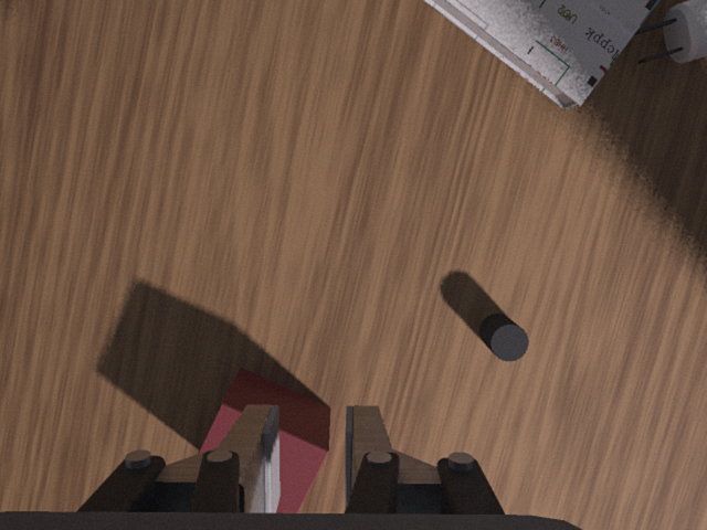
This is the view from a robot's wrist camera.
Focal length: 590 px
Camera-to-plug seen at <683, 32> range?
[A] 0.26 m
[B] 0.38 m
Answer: A
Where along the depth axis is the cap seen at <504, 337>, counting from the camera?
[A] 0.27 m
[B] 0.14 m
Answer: A
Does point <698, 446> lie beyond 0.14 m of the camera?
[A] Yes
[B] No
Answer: A
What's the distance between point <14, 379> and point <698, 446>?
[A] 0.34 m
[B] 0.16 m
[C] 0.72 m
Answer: A
